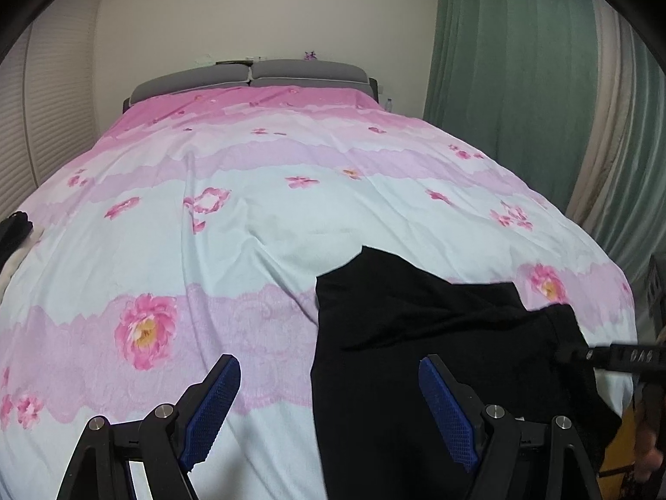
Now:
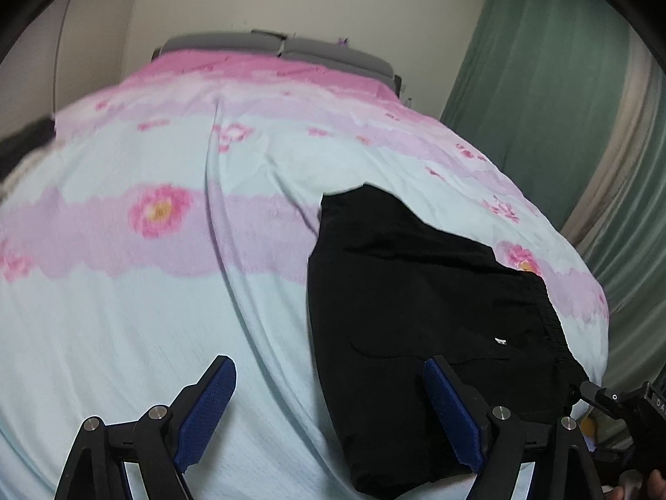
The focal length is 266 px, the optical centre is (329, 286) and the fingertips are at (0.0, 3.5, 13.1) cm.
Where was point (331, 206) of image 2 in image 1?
[327, 294]
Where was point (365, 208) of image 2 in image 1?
[366, 284]
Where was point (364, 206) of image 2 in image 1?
[364, 281]
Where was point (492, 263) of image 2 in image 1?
[513, 314]
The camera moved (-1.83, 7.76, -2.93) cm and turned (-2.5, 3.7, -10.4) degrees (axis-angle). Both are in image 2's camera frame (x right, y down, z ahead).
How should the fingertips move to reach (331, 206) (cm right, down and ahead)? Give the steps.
In image 1: (327, 294)
Lens distortion: small
Without the rotation = (327, 294) rotated by (2.5, -3.7, 10.4) degrees = (310, 280)
Disparity in y = 280 - 206 = 74 px
Pixels from centre = 280 - 286 = -6 px
Depth = (focal length × move down - pixels from centre × move ahead) / disparity = (266 × 7.76 - (-6) × (-2.93)) / 74 = (2064.16 - 17.58) / 74 = 2046.58 / 74 = 27.7 cm
Right of the camera ≈ 0.3 cm
Down from the camera ≈ -8.5 cm
From the fingertips = (right, down, depth) - fingertips = (0.3, -8.5, 27.7) - (0.0, 3.5, 13.1) = (0.3, -12.0, 14.6) cm
Would closing now pinch that exact spot? no
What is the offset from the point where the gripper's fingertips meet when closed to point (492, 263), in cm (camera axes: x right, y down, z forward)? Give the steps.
In image 1: (513, 314)
Lens distortion: too large to triangulate
Depth by eye ≈ 26.2 cm
Right of the camera ≈ 18.8 cm
Down from the camera ≈ -2.7 cm
From the fingertips = (right, down, depth) - fingertips = (18.8, -2.7, 26.2) - (0.0, 3.5, 13.1) = (18.8, -6.2, 13.1) cm
Would closing now pinch that exact spot? no
